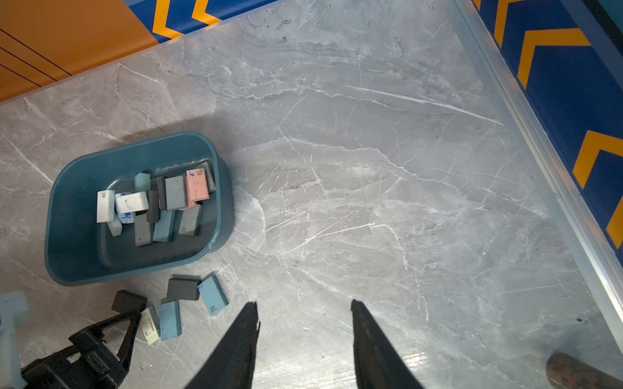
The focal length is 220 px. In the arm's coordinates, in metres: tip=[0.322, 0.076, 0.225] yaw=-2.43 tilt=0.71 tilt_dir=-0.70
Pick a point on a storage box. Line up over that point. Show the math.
Storage box: pixel (67, 188)
Where the gripper would land: (327, 268)
Error right in the image ≈ -0.368 m
Error up in the image ≈ 0.101 m
Image right, in the arm's axes = (cos(yaw), sin(yaw)) = (cos(-2.43), sin(-2.43)) = (-0.757, -0.653)
Image up, in the arm's axes = (-sin(yaw), cos(yaw)) = (0.653, -0.757)
Move = error right · image right + error up · image up = -0.368 · (-0.757, -0.653) + 0.101 · (0.653, -0.757) = (0.345, 0.164) m
Goal = tip + move = (0.322, 0.076) + (0.345, 0.164) = (0.667, 0.240) m
Length of the move = √(0.345² + 0.164²) = 0.382 m
Lined up before moving (within 0.02 m)? 0.382 ≥ 0.02, so no
